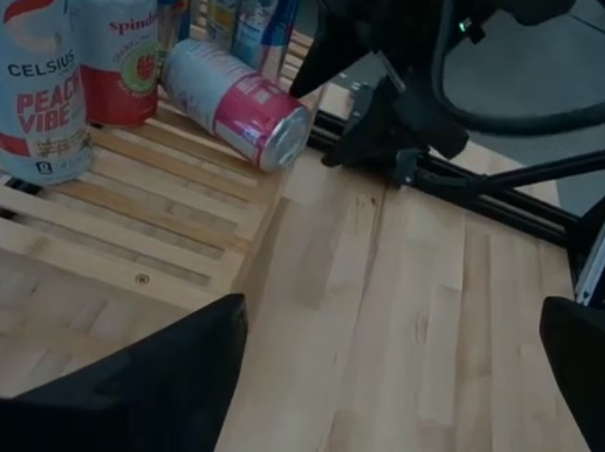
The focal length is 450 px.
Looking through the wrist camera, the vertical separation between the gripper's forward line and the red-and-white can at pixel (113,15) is 3.9 inches up.
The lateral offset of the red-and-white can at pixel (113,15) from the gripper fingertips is 7.1 inches left.
